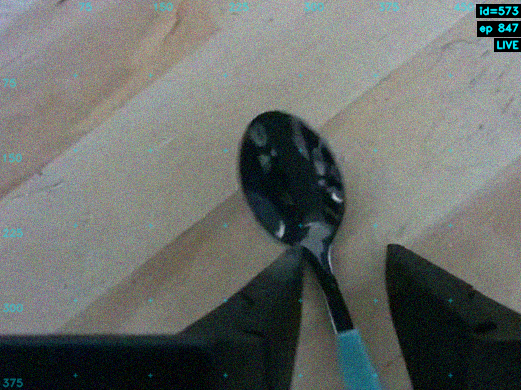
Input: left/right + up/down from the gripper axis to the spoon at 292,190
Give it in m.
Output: Shift it 0.016 m left and 0.024 m up.
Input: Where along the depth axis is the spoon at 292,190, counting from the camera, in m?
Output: 0.099 m.
